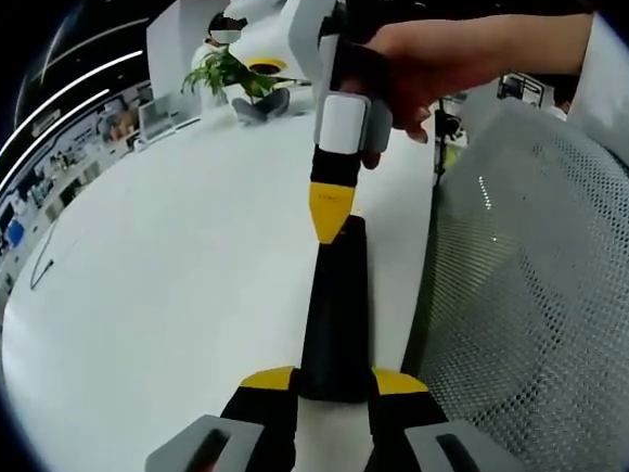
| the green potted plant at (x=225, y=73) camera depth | 20 inches |
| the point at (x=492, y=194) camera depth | 6 inches |
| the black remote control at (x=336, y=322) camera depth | 5 inches |
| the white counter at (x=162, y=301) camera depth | 6 inches |
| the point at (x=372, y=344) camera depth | 5 inches |
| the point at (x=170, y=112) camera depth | 83 inches |
